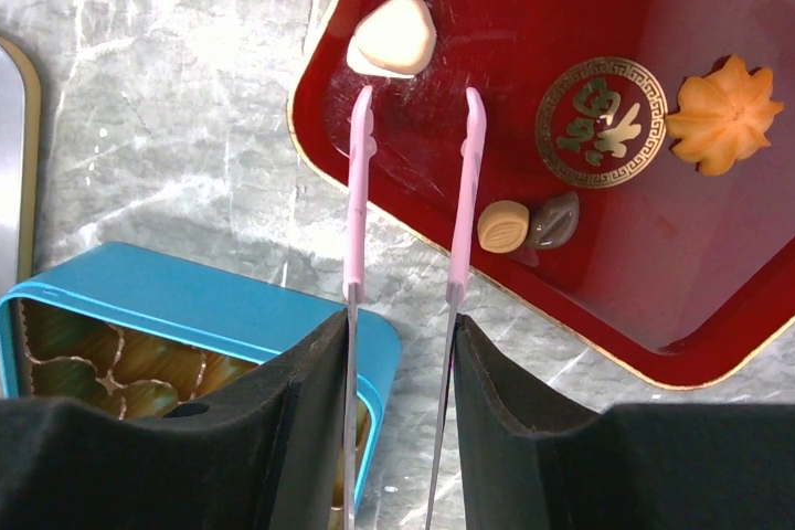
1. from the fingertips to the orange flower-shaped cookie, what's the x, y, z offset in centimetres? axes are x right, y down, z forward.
(12.7, -7.6, 3.9)
